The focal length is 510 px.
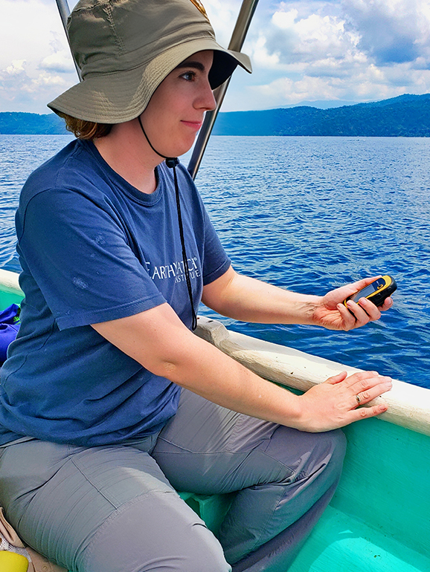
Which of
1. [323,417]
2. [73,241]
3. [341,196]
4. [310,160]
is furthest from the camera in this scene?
[310,160]

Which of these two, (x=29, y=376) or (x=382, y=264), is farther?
(x=382, y=264)

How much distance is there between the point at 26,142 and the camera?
66278 mm

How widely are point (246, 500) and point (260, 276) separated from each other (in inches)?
363

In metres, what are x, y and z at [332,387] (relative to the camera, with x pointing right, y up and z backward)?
(0.26, -0.23, -1.12)

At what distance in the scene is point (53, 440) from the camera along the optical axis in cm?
96

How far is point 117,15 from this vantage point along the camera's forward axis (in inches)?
34.9

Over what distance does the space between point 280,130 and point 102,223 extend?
83.6m

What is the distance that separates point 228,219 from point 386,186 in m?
14.1

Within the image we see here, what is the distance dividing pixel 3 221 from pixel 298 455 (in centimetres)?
1535

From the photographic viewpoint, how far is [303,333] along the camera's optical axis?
257 inches

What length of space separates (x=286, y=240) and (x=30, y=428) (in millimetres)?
12718

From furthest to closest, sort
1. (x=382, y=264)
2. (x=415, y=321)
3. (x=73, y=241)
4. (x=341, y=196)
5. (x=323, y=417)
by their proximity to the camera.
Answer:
1. (x=341, y=196)
2. (x=382, y=264)
3. (x=415, y=321)
4. (x=323, y=417)
5. (x=73, y=241)

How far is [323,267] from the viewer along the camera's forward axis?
36.0 feet

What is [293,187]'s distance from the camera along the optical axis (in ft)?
77.8

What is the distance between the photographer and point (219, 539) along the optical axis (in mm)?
1165

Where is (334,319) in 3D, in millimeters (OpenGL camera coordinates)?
(308, -88, -1307)

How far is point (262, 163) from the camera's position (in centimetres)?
3507

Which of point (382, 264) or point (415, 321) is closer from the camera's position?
point (415, 321)

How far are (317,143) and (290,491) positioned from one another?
257ft

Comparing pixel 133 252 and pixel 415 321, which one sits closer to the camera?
pixel 133 252

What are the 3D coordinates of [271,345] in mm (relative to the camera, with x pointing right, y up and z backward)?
(161, -170, -1454)

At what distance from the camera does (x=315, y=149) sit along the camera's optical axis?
181ft
